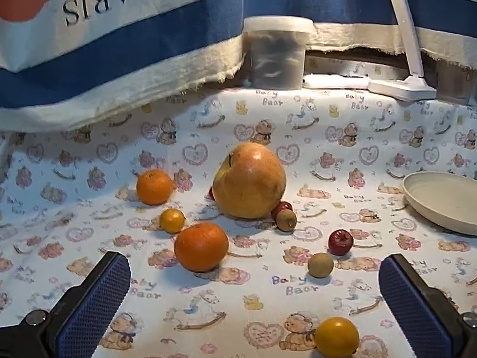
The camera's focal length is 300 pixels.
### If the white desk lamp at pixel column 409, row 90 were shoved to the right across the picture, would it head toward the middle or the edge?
the edge

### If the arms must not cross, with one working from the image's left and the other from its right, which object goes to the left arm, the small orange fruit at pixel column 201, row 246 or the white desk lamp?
the small orange fruit

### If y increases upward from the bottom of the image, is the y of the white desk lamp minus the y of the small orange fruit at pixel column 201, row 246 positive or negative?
positive

